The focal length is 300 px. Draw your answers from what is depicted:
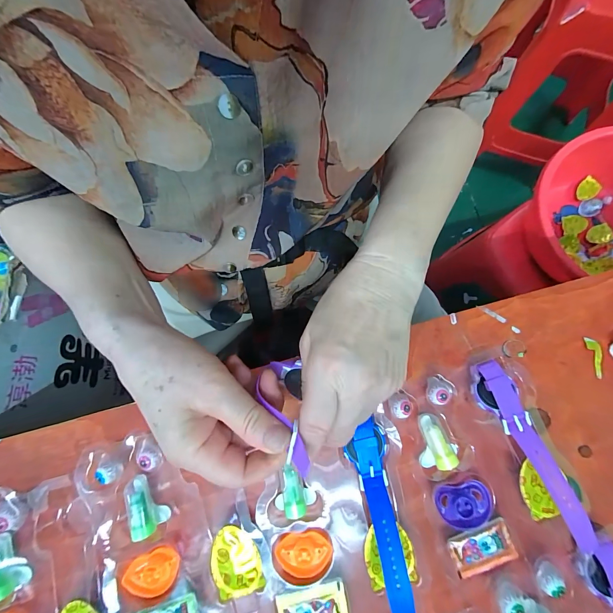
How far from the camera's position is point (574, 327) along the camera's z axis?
300mm

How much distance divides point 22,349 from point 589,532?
59.5 centimetres

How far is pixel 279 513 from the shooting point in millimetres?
269

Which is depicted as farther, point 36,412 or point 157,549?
point 36,412

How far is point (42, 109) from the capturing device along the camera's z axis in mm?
150

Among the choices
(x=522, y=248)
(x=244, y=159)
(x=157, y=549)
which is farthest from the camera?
(x=522, y=248)

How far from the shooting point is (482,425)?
0.275 meters

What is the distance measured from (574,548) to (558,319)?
0.199 metres

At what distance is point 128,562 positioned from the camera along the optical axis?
25.3 centimetres

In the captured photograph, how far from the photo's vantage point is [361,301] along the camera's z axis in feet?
0.664

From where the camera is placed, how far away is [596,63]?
985mm

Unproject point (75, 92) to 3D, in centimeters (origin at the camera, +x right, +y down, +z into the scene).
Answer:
(-11.9, -11.0, 15.6)

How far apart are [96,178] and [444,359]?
31.5 centimetres

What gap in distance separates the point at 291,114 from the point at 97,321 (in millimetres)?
187

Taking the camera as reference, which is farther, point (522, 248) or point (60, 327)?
point (522, 248)

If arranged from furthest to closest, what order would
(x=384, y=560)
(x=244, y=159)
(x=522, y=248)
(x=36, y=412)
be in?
(x=522, y=248), (x=36, y=412), (x=384, y=560), (x=244, y=159)

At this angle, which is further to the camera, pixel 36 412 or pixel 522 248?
pixel 522 248

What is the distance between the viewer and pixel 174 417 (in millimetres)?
179

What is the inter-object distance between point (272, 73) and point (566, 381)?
362 millimetres

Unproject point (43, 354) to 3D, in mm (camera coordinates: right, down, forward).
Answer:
(-353, 65, 407)

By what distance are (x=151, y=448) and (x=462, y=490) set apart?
0.274 meters

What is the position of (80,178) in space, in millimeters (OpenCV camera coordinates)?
(-138, -78, 185)

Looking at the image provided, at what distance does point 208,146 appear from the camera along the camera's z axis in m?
0.196
